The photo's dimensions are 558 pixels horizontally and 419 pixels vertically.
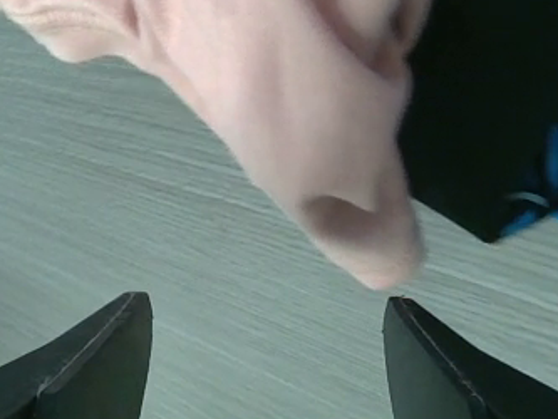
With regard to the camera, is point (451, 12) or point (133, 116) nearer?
point (451, 12)

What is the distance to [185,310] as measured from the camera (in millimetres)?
344

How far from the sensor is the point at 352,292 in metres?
0.268

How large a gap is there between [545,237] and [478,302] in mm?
36

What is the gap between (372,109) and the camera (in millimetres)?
130

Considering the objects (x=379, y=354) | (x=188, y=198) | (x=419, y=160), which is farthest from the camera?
(x=188, y=198)

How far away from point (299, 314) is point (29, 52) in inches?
8.32

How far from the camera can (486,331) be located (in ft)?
0.768

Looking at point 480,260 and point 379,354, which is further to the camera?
point 379,354

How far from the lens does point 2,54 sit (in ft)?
1.253

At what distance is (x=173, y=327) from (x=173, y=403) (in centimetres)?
5.3

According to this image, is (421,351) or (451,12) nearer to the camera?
(421,351)

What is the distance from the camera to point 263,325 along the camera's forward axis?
12.11 inches

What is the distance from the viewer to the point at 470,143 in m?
0.151

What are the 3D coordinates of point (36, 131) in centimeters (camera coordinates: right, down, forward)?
(-14.2, -4.5, 38.3)

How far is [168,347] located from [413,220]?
0.226 meters

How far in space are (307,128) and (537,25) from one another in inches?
2.02

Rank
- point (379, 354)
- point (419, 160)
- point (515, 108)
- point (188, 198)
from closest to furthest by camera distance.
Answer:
1. point (515, 108)
2. point (419, 160)
3. point (379, 354)
4. point (188, 198)

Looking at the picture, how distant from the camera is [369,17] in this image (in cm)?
12.6

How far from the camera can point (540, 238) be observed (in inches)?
8.35

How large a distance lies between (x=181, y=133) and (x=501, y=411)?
24.4 cm

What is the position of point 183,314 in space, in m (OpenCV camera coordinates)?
(-0.050, 0.055, 0.345)

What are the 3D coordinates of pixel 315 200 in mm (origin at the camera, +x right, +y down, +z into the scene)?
(8, -2, 149)
